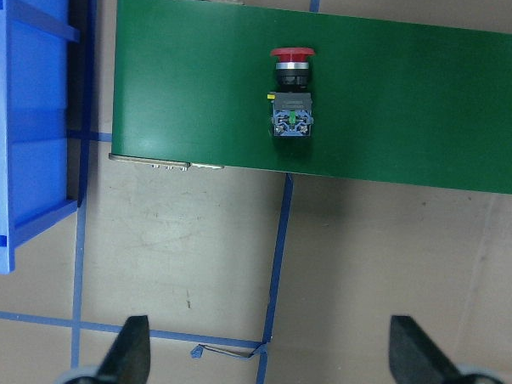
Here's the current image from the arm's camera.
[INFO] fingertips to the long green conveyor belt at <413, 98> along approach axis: 232 mm
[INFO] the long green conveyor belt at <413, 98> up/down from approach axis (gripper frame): Up 111 mm
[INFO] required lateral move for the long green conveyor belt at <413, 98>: Right
